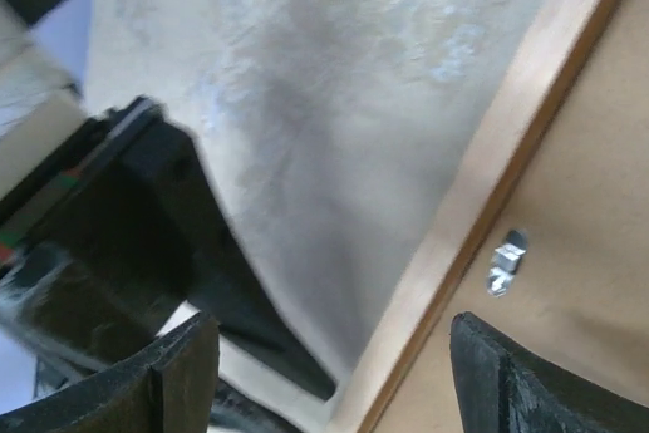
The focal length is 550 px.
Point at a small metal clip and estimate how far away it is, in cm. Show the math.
Pixel: (509, 252)
Opposite edges: (490, 293), (519, 231)
Span in the image = sqrt((519 - 490)^2 + (293 - 231)^2) = 68 px
True span: about 2.2 cm
Depth = focal length * true span / span in the image = 550 * 2.2 / 68 = 17.8 cm
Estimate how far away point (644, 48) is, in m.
0.14
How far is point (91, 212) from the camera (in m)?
0.16
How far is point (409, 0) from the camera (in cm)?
20.4
